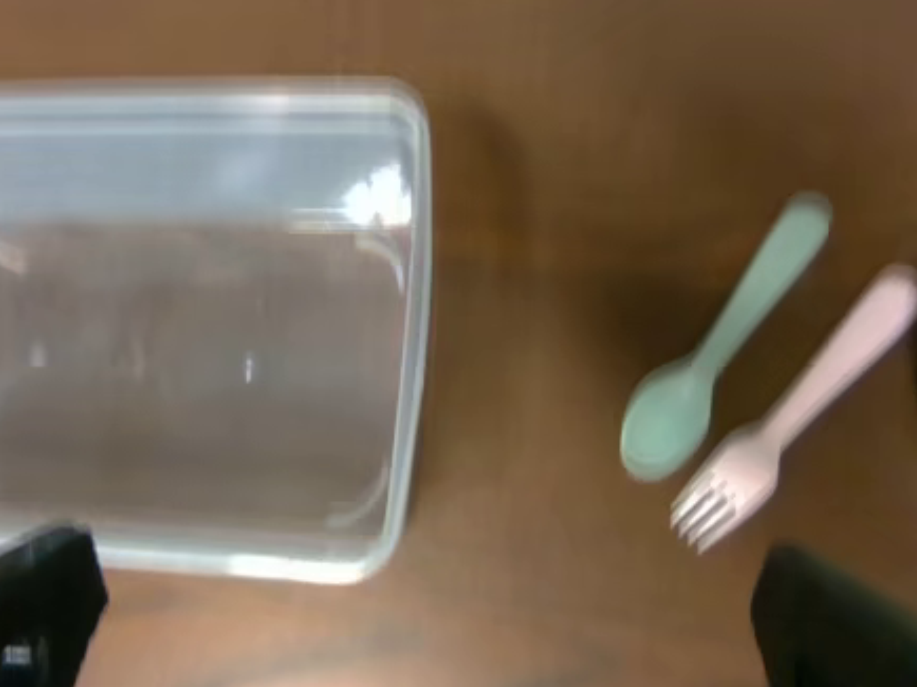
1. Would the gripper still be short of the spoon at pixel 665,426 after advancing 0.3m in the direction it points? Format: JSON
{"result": false}
